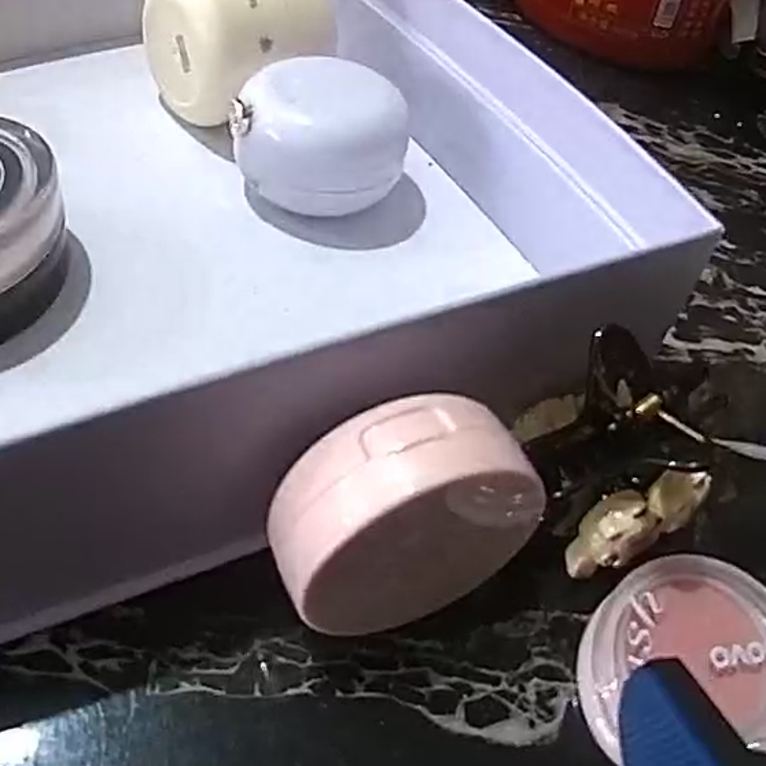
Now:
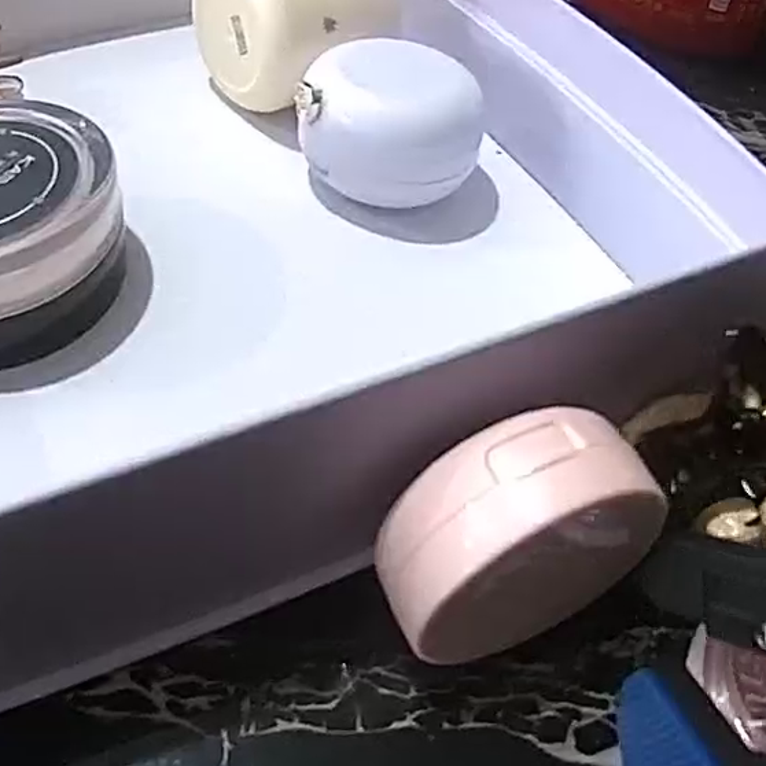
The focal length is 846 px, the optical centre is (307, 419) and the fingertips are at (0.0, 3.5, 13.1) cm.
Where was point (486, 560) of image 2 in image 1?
[355, 532]
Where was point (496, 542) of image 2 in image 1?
[365, 515]
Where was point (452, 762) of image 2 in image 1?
[344, 729]
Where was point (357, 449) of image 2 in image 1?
[245, 428]
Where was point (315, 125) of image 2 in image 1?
[246, 139]
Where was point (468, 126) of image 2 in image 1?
[392, 139]
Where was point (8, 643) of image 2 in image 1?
out of view
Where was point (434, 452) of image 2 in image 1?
[321, 431]
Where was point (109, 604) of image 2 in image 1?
[29, 567]
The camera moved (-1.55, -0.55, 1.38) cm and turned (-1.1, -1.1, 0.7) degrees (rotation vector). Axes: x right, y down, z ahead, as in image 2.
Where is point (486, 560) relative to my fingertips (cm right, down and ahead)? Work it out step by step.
Same point in image 1: (355, 532)
Lens distortion: small
Without the rotation = (355, 532) rotated by (1.1, 1.1, -0.7) degrees = (372, 515)
Parallax in x = 372 − 486 = -114 px
Pixels from centre = 372 − 307 = 65 px
Depth = (focal length × move right − pixels from centre × move ahead) / parallax = (846 × (-1.55) − 65 × 1.38) / (-114) = (-1311.3 − 89.7) / (-114) = -1401 / (-114) = 12.3 cm
Right of the camera = (x − centre x) × depth / focal length = (486 − 307) × 12.3 / 846 = 2.6 cm
Down from the camera = (y − centre y) × depth / focal length = (560 − 419) × 12.3 / 846 = 2.1 cm
Offset = (right, down, depth) − fingertips = (2.6, 2.1, 12.3) − (0.0, 3.5, 13.1) = (2.6, -1.4, -0.8) cm
Would the fingertips close on that exact spot? maybe
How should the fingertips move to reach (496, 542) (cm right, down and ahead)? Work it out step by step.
Same point in image 1: (365, 515)
Lens distortion: small
Without the rotation = (365, 515) rotated by (1.1, 1.1, -0.7) degrees = (382, 498)
Parallax in x = 382 − 496 = -114 px
Pixels from centre = 382 − 307 = 75 px
Depth = (focal length × move right − pixels from centre × move ahead) / parallax = (846 × (-1.55) − 75 × 1.38) / (-114) = (-1311.3 − 103.5) / (-114) = -1414.8 / (-114) = 12.4 cm
Right of the camera = (x − centre x) × depth / focal length = (496 − 307) × 12.4 / 846 = 2.8 cm
Down from the camera = (y − centre y) × depth / focal length = (542 − 419) × 12.4 / 846 = 1.8 cm
Offset = (right, down, depth) − fingertips = (2.8, 1.8, 12.4) − (0.0, 3.5, 13.1) = (2.8, -1.7, -0.7) cm
Would the fingertips close on that exact spot? maybe
